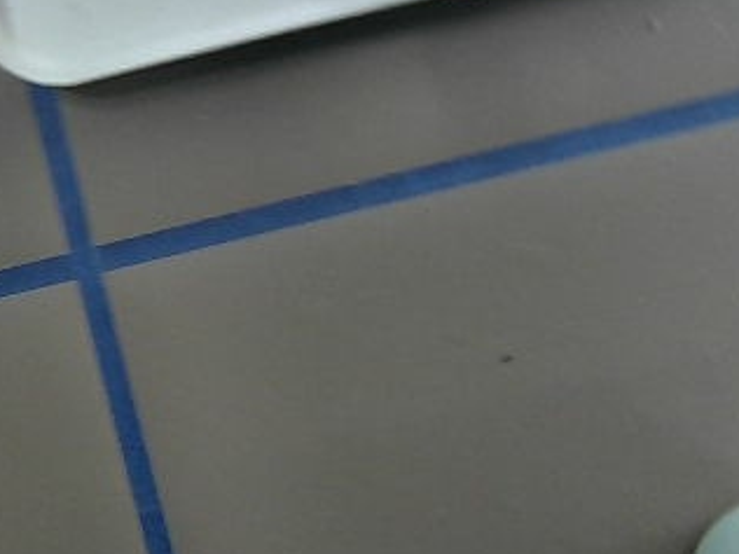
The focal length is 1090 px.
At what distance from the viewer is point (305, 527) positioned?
1.294 ft

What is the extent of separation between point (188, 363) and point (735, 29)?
216 mm

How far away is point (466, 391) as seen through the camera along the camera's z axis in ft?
1.27

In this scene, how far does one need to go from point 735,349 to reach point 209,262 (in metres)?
0.18

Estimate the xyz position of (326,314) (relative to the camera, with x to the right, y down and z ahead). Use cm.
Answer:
(-1.5, 1.3, 38.3)

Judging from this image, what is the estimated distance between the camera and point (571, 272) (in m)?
0.38

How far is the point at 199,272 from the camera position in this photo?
1.251 feet

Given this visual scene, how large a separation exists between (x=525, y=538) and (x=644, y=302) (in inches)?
3.65

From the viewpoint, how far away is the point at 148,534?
39.5 centimetres

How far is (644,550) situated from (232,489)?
0.476 ft

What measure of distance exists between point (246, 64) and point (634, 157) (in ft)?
0.44

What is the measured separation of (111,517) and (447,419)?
12.8 cm

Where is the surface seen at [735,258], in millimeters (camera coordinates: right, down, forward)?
(122, -7, 380)

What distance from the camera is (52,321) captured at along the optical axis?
384 mm

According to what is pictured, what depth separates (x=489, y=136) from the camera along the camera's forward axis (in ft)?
1.23

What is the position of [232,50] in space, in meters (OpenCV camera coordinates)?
(-0.047, -0.078, 0.371)

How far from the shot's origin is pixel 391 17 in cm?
36.9

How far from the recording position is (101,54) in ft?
1.20
